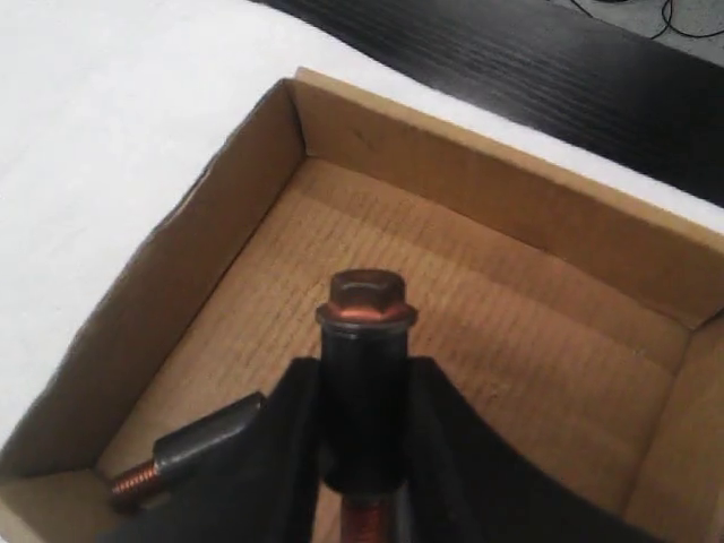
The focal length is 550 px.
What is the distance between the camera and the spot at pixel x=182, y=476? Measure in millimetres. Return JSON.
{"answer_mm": 165}
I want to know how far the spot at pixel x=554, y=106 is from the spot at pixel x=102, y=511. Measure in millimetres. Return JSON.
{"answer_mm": 208}
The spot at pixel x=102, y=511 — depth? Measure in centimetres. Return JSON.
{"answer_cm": 16.2}
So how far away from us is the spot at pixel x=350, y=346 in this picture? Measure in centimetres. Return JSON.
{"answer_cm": 10.8}
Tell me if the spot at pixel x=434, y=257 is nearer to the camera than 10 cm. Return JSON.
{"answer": false}
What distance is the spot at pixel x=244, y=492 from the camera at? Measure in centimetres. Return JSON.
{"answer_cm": 6.9}
